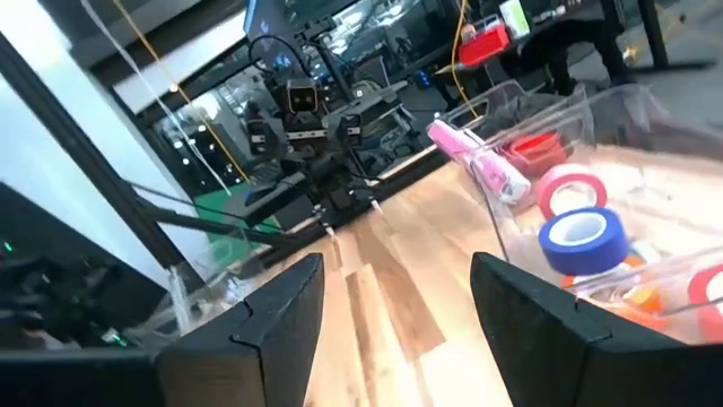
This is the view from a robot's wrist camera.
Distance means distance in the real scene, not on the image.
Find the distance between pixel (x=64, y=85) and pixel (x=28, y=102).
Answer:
From pixel (x=64, y=85) to pixel (x=28, y=102) it is 125.1in.
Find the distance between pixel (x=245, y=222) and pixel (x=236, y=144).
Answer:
From pixel (x=245, y=222) to pixel (x=236, y=144) it is 107.8in.
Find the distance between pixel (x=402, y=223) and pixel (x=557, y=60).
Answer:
From pixel (x=402, y=223) to pixel (x=557, y=60) it is 108.4in.
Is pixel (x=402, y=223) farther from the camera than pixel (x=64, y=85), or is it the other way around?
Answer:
Depth comparison of pixel (x=402, y=223) and pixel (x=64, y=85): the farther is pixel (x=64, y=85).
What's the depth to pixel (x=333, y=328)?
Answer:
In camera coordinates, pixel (x=333, y=328) has a depth of 17.9in.
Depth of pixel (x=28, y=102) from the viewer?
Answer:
From where the picture was taken, pixel (x=28, y=102) is about 23.8in away.
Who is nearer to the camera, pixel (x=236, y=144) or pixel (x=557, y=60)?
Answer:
Of the two, pixel (x=236, y=144) and pixel (x=557, y=60), the one nearest the camera is pixel (x=557, y=60).
